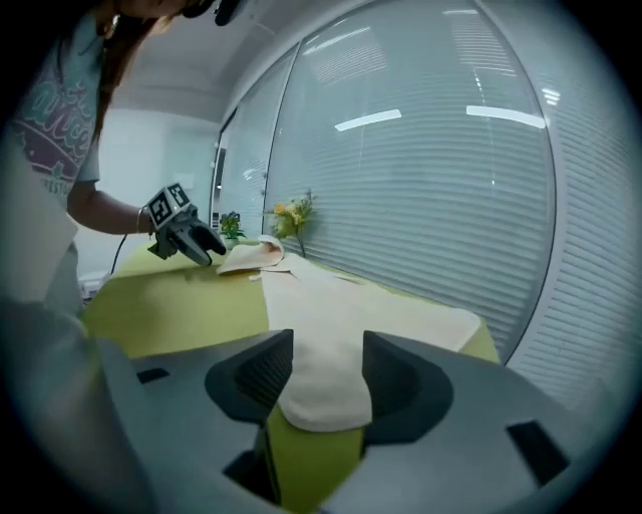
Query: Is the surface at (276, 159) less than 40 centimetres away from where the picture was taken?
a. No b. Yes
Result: a.
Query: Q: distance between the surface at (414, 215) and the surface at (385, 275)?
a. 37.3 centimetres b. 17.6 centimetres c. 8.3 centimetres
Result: b.
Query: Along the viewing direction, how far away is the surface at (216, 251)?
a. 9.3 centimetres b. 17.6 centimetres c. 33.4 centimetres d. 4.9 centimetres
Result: c.
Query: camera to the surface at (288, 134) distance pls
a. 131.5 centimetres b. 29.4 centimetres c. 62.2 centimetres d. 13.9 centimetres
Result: c.
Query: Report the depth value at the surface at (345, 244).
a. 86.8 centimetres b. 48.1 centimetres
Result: b.
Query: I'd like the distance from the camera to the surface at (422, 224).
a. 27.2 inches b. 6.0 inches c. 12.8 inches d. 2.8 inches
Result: c.
